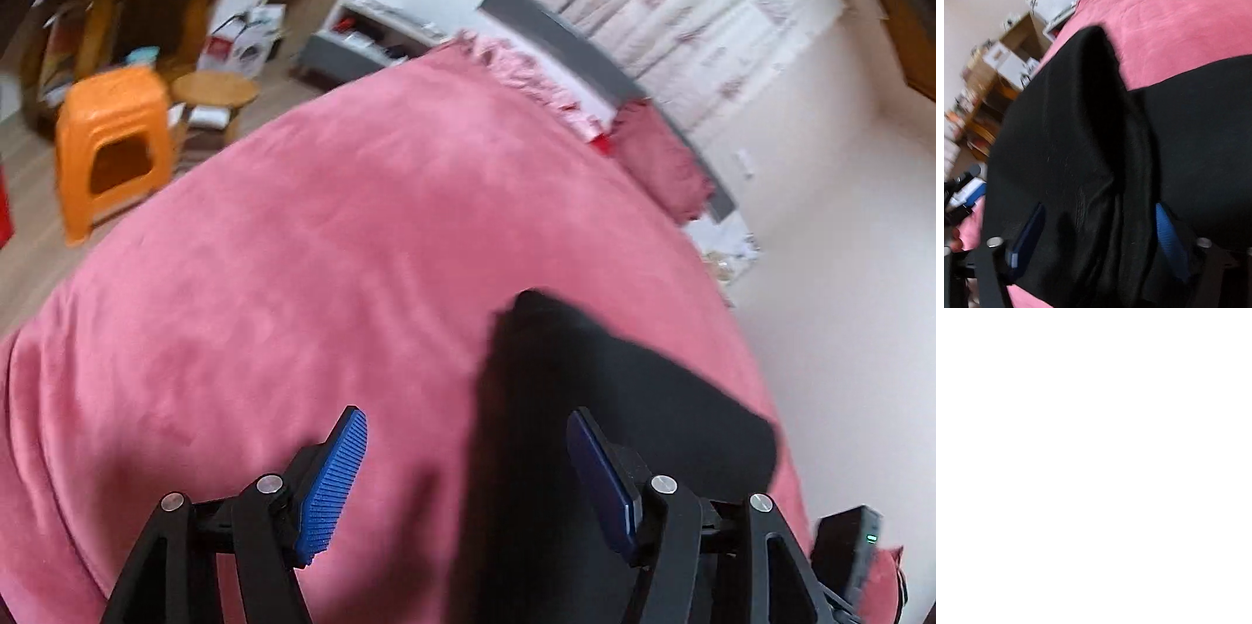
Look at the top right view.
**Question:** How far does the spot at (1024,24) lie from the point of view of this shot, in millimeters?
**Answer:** The camera is 1668 mm from the spot at (1024,24).

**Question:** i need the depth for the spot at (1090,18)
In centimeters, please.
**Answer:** It's roughly 56.8 cm from the lens.

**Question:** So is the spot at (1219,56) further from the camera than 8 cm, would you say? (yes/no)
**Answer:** yes

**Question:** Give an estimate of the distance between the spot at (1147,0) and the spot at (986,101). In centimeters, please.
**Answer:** 159.1 cm or so.

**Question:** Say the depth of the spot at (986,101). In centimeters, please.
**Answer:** The spot at (986,101) sits about 146.5 cm away.

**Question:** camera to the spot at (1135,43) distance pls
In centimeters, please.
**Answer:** I'd say 28.5 cm.

